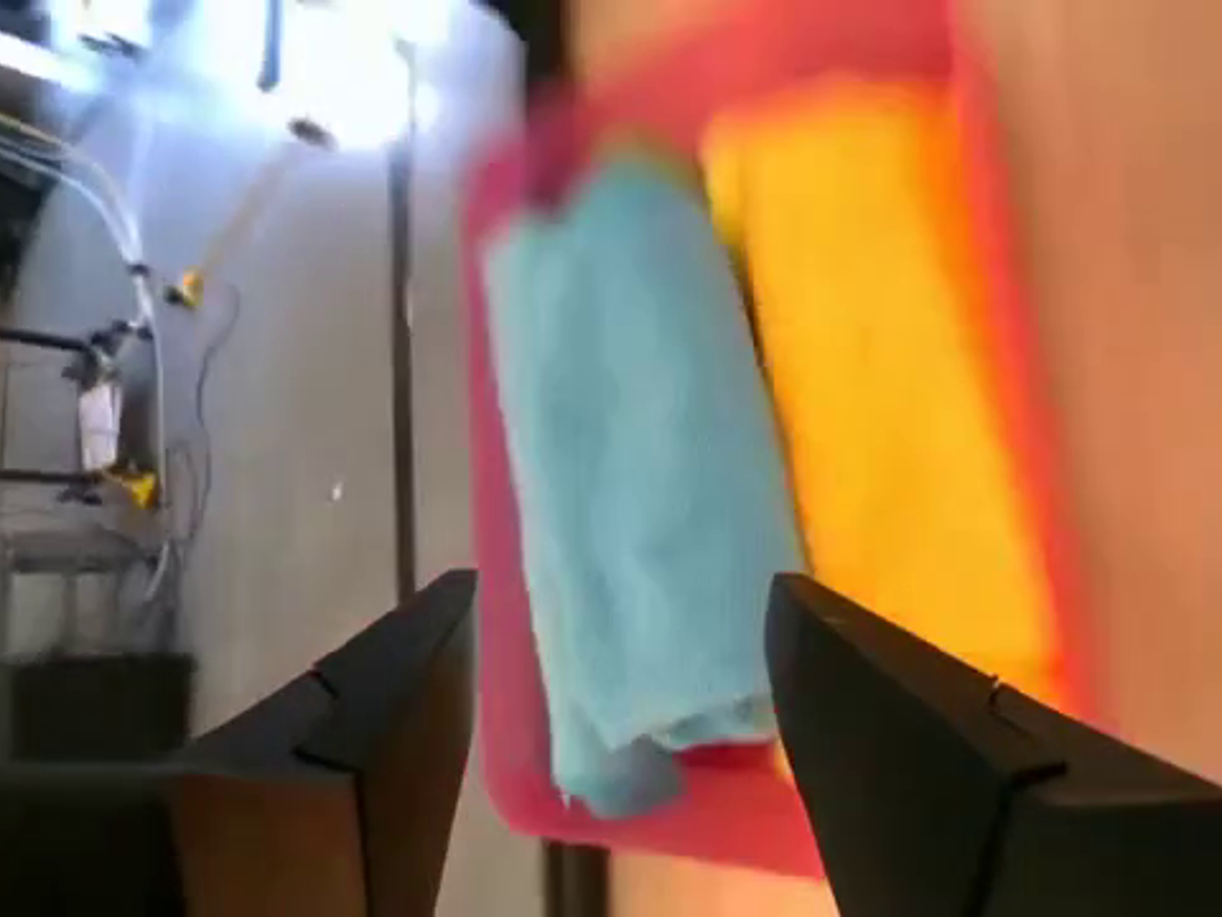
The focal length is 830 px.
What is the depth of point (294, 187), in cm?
234.6
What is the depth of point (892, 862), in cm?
7.6
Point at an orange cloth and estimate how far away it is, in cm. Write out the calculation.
Pixel: (831, 161)
Edges: (783, 422), (985, 382)
Size in the image = √((985 − 783)² + (422 − 382)²) = 206 px
Actual size ≈ 4.9 cm
Distance from the camera = focal length × actual size / size in the image = 830 × 4.9 / 206 = 19.7 cm
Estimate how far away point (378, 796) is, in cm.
6.3
